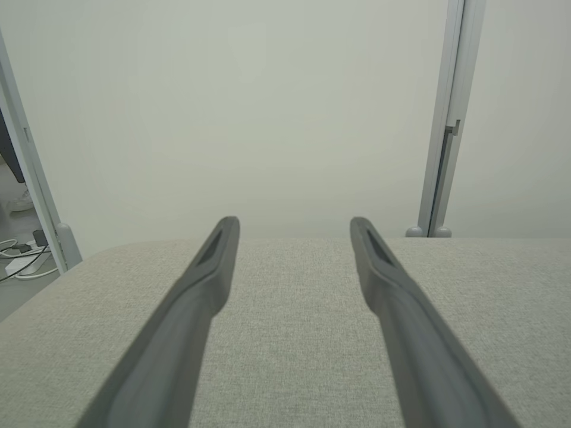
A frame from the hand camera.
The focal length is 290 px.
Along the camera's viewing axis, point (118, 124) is 726 mm out.
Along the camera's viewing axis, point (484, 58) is 564 mm out.
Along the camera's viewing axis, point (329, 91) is 632 mm out.
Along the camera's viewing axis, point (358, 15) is 562 mm out.
